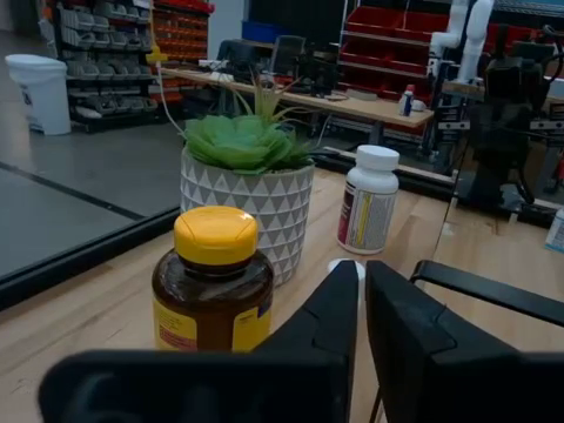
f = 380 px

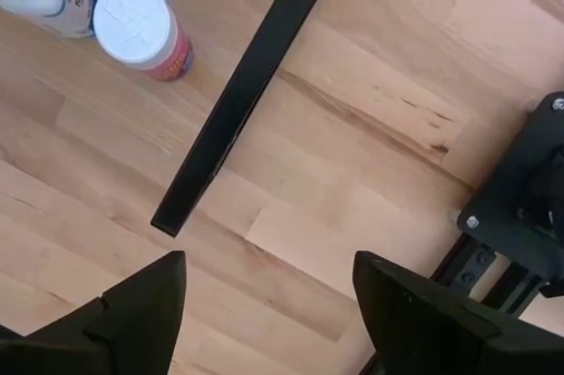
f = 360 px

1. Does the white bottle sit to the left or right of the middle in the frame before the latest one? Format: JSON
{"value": "right"}
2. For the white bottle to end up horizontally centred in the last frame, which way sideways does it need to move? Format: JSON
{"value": "right"}
